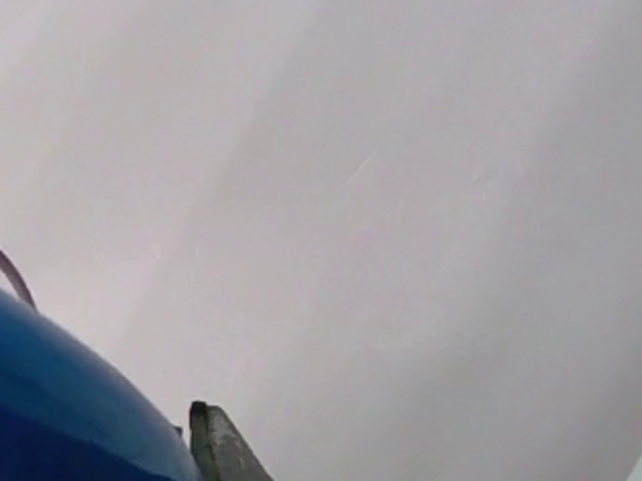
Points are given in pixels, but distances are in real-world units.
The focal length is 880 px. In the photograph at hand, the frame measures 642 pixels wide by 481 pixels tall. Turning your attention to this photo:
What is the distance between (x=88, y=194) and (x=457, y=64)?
0.364 m

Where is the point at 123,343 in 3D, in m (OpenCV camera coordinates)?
(-0.177, 0.092, 0.767)

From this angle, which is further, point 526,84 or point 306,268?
point 526,84

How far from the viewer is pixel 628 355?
2.904 ft

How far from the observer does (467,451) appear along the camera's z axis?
0.837 metres

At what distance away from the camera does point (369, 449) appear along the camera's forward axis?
81.5cm

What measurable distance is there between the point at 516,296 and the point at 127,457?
0.812 metres

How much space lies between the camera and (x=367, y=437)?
81.5cm

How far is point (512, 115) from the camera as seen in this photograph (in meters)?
0.879

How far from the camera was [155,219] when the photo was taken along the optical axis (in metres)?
0.785

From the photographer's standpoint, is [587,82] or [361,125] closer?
[361,125]

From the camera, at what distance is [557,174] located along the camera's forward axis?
2.902 feet

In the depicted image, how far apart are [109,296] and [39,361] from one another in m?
0.722

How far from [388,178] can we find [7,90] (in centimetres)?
35.6

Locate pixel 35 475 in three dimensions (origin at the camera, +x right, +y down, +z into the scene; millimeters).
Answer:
(-23, 19, 67)

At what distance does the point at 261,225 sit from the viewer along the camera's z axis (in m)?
0.809

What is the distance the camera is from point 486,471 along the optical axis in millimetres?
840

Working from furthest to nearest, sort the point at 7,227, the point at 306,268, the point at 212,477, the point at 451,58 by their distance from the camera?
the point at 451,58 > the point at 306,268 > the point at 7,227 > the point at 212,477

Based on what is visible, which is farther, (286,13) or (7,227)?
(286,13)

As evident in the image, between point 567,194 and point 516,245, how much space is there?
0.070 m

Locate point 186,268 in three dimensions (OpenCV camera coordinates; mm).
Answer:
(-123, 25, 788)

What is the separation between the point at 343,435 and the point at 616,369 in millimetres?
270

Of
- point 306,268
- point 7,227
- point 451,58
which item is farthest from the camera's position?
point 451,58
